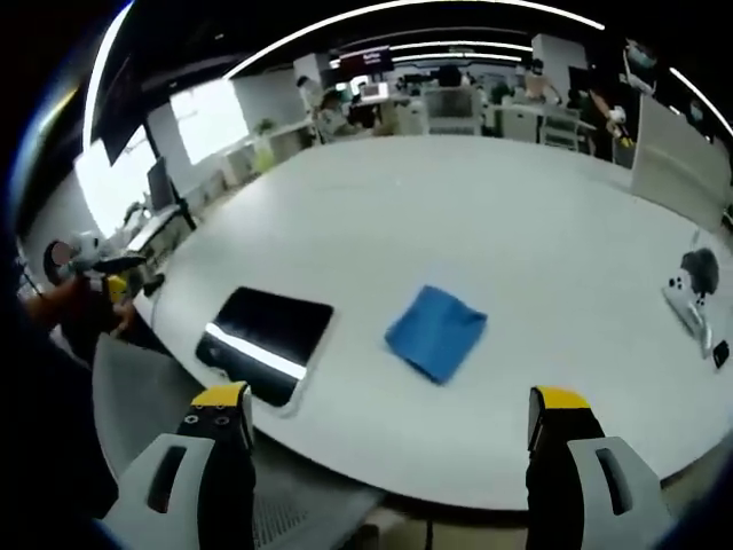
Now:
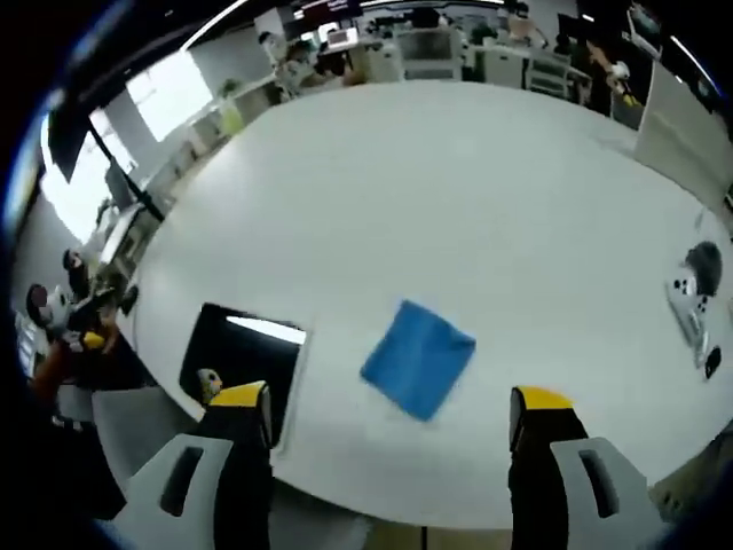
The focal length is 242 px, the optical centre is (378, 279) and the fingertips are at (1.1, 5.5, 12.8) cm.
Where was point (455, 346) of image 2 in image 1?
[469, 320]
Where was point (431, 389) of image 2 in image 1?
[447, 355]
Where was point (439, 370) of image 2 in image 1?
[455, 340]
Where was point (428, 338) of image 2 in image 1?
[446, 314]
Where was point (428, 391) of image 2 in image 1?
[445, 357]
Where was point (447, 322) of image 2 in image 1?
[462, 302]
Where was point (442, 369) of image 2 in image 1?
[458, 339]
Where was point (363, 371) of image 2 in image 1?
[386, 337]
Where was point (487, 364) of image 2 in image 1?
[500, 342]
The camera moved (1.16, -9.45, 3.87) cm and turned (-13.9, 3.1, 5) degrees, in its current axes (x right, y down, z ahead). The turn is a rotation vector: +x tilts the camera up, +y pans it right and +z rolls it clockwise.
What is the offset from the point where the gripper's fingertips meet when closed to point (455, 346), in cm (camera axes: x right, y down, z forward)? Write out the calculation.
Match in image 1: (469, 320)
Lens distortion: small
Without the rotation = (469, 320) rotated by (13.9, -3.1, -5) degrees = (454, 253)
Shift in y = 253 - 346 = -93 px
Pixels from centre = 253 - 279 = -26 px
Depth = (focal length × move down - pixels from centre × move ahead) / shift = (242 × (-9.45) - (-26) × 3.87) / (-93) = (-2286.9 - (-100.62)) / (-93) = -2186.28 / (-93) = 23.5 cm
Right of the camera ≈ 7.9 cm
Down from the camera ≈ 6.9 cm
From the fingertips = (right, down, depth) - fingertips = (7.9, 6.9, 23.5) - (1.1, 5.5, 12.8) = (6.8, 1.4, 10.7) cm
Between the fingers? no
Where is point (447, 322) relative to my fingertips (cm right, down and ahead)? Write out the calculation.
Match in image 1: (462, 302)
Lens distortion: small
Without the rotation = (462, 302) rotated by (13.9, -3.1, -5) degrees = (447, 236)
Shift in y = 236 - 322 = -86 px
Pixels from centre = 236 - 279 = -43 px
Depth = (focal length × move down - pixels from centre × move ahead) / shift = (242 × (-9.45) - (-43) × 3.87) / (-86) = (-2286.9 - (-166.41)) / (-86) = -2120.49 / (-86) = 24.7 cm
Right of the camera ≈ 7.2 cm
Down from the camera ≈ 4.5 cm
From the fingertips = (right, down, depth) - fingertips = (7.2, 4.5, 24.7) - (1.1, 5.5, 12.8) = (6.1, -1.0, 11.9) cm
Between the fingers? no
